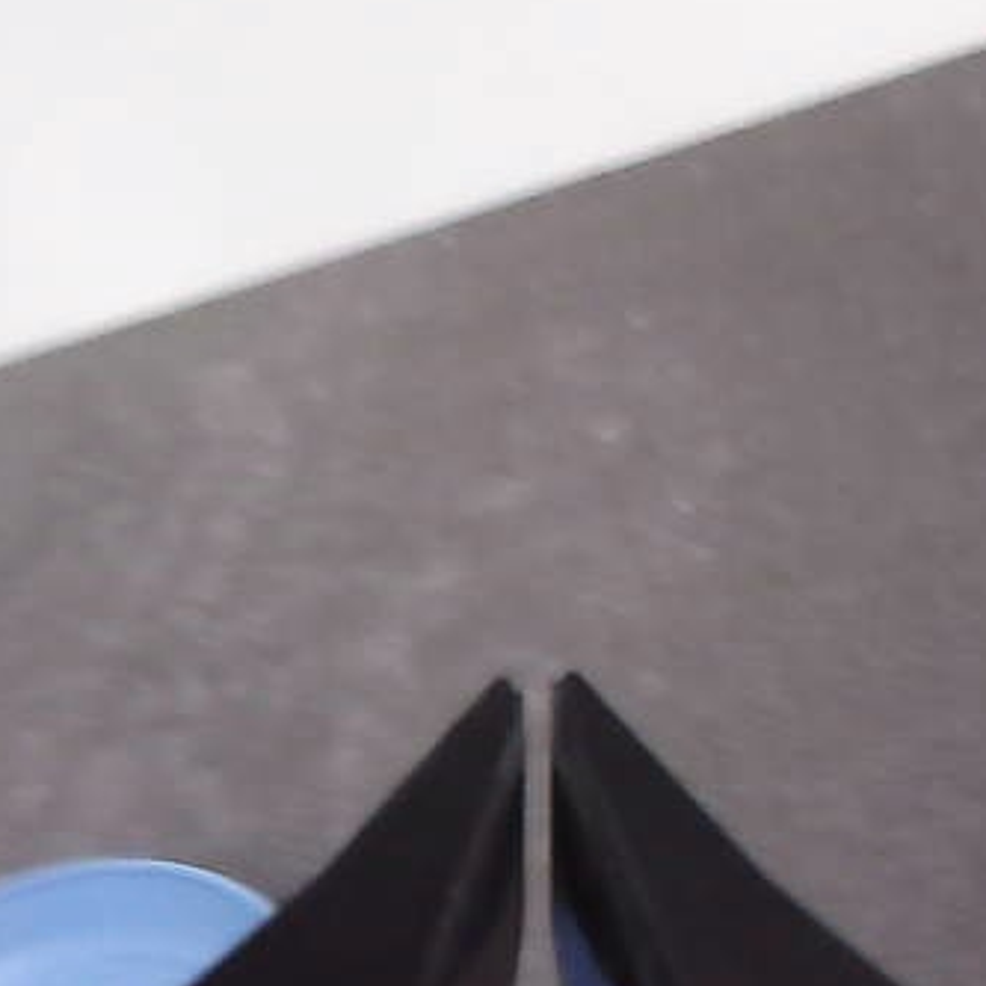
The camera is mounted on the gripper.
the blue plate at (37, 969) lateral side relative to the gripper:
left
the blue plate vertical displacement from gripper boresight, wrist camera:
down 19 cm
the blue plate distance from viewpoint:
34 cm
